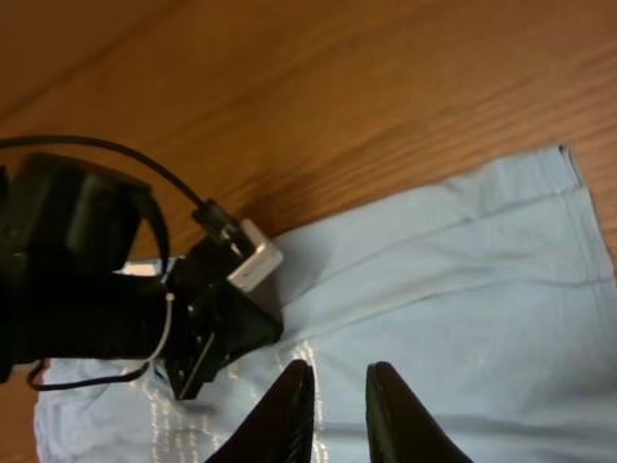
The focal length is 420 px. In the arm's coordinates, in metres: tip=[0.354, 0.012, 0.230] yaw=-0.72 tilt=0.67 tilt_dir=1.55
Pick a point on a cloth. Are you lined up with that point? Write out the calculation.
Cloth: pixel (449, 282)
Where the gripper would land, going straight down: (488, 296)
Offset right in the picture ≈ -0.029 m
Offset up in the picture ≈ 0.010 m
Picture right, in the arm's axes = (cos(yaw), sin(yaw)) = (cos(-0.72), sin(-0.72)) = (0.752, -0.659)
Picture up, in the arm's axes = (-sin(yaw), cos(yaw)) = (0.659, 0.752)
Move = offset right × picture right + offset up × picture up = -0.029 × (0.752, -0.659) + 0.010 × (0.659, 0.752) = (-0.015, 0.027) m
New position = tip + move = (0.354, 0.012) + (-0.015, 0.027) = (0.339, 0.039) m
Length of the move = √((-0.015)² + 0.027²) = 0.031 m
Lined up (within 0.02 m)? 0.031 ≥ 0.02, so no
